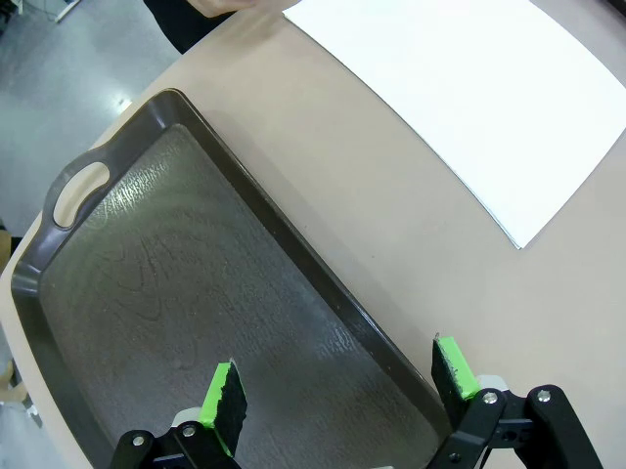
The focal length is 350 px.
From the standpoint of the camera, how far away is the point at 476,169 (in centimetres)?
24.1

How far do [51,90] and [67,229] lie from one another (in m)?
2.06

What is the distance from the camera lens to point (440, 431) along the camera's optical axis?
208 mm

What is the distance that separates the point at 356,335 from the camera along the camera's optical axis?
23.2 centimetres

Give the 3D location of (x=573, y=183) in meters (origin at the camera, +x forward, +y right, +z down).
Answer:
(0.225, 0.207, -0.042)

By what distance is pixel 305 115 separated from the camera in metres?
0.27

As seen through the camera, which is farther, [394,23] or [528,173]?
[394,23]

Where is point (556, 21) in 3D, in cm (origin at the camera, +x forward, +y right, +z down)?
(24.7, 24.5, -21.6)

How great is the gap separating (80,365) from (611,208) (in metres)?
0.49

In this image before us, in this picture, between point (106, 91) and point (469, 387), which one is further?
point (106, 91)

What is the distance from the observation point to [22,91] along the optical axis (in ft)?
5.46

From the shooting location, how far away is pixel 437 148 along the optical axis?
0.816 feet

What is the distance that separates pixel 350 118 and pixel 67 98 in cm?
201.8

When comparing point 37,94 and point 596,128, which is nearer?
point 596,128

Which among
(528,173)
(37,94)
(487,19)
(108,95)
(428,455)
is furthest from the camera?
(37,94)

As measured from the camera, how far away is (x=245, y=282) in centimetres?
25.3

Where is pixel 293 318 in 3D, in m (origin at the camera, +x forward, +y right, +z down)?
(0.243, -0.013, 0.057)

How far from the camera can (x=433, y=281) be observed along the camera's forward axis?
0.771ft

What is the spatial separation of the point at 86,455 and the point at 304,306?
0.25 metres

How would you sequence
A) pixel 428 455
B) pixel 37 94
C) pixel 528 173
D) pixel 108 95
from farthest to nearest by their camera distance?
pixel 37 94 → pixel 108 95 → pixel 528 173 → pixel 428 455

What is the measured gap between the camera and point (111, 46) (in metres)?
1.54

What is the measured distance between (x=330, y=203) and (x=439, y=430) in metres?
0.18

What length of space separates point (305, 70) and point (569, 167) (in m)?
0.23
